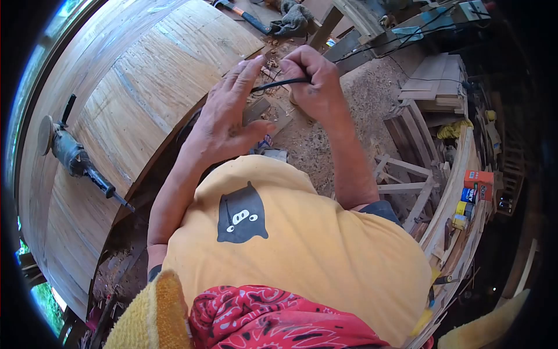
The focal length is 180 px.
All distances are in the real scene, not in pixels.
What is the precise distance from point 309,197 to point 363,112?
163.9cm

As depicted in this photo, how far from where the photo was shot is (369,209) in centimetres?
28.2

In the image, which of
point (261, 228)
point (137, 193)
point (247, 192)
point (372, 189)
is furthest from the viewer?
point (137, 193)

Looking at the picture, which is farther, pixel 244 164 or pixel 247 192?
pixel 244 164

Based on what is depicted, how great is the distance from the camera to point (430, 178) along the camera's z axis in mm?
881

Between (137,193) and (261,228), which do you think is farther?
(137,193)

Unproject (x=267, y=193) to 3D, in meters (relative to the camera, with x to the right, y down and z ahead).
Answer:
(-0.018, 0.025, 0.252)

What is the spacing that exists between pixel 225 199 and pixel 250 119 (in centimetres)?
114.6

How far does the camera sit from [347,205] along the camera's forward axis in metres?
0.352

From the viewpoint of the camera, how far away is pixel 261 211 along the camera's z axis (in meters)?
0.228

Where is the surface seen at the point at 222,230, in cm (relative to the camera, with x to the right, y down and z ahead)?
(-7.6, 7.4, 22.1)

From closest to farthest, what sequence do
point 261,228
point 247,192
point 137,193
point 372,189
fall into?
point 261,228
point 247,192
point 372,189
point 137,193

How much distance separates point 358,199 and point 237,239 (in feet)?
0.795

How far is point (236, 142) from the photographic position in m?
0.227

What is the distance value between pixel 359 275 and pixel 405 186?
4.535ft

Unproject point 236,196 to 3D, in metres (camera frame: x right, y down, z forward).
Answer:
(-0.067, 0.034, 0.271)

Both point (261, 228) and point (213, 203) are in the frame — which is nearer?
point (261, 228)

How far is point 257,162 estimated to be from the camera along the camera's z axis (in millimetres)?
360

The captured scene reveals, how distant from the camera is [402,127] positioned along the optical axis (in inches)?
55.94

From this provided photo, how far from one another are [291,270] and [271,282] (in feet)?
0.072

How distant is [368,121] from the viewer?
1555mm

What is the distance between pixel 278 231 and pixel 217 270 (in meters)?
0.081

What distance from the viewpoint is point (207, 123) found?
0.708 feet
